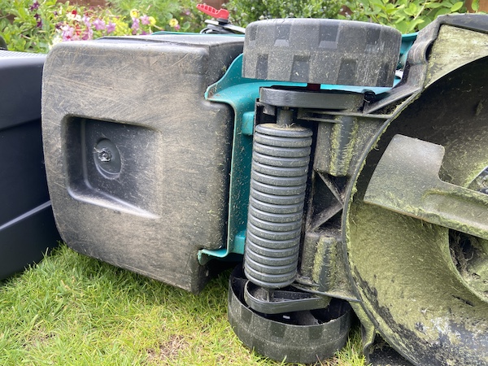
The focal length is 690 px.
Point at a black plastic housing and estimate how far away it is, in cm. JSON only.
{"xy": [140, 151], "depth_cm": 90.7}
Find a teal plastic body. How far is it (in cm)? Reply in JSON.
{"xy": [242, 141], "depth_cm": 84.7}
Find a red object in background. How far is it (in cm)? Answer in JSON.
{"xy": [213, 11], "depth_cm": 120.0}
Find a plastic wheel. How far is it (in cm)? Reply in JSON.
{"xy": [320, 51], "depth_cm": 72.5}
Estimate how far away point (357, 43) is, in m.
0.723
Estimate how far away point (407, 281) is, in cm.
85.5
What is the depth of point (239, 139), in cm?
84.1
